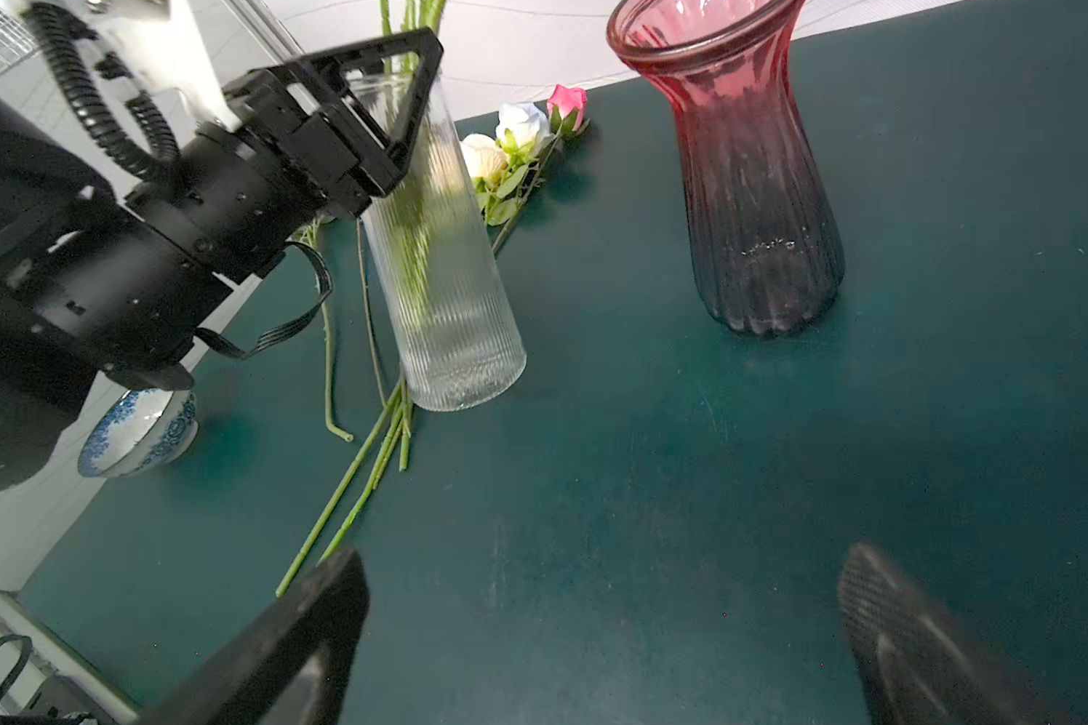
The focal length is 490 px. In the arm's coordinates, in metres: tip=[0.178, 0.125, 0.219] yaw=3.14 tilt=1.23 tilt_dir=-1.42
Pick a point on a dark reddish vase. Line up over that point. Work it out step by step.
Dark reddish vase: pixel (684, 11)
Spot straight below the gripper: (764, 699)
Offset right in the image: about 0.045 m (measured in the arm's xy plane; from this camera angle, the point appears left of the landing spot)
Offset up in the image: about 0.267 m
Image right, in the arm's axes = (cos(yaw), sin(yaw)) = (cos(3.14), sin(3.14)) = (-1.000, 0.002)
Image up, in the arm's axes = (-sin(yaw), cos(yaw)) = (-0.002, -1.000)
Move = offset right * image right + offset up * image up = 0.045 * (-1.000, 0.002) + 0.267 * (-0.002, -1.000) = (-0.046, -0.267) m
New position = tip + move = (0.178, 0.125) + (-0.046, -0.267) = (0.132, -0.142) m
Distance to move = sqrt((-0.046)^2 + (-0.267)^2) = 0.271 m
Lined up already (within 0.02 m)? 0.271 >= 0.02, so no
